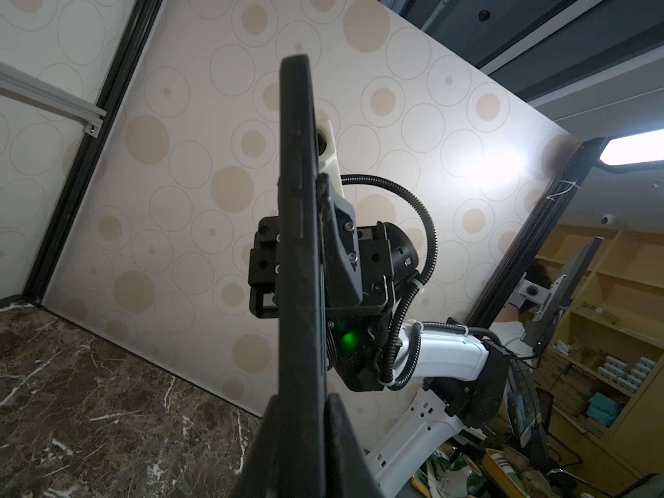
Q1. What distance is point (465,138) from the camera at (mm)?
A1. Roughly 714 millimeters from the viewpoint.

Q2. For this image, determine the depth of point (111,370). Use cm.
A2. It's roughly 53.8 centimeters from the lens.

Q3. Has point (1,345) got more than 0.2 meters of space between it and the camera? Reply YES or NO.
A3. YES.

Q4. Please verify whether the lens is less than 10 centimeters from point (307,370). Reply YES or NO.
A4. YES.

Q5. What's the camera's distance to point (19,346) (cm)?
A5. The camera is 46.6 centimeters from point (19,346).

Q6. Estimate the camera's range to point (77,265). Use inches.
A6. Approximately 24.7 inches.

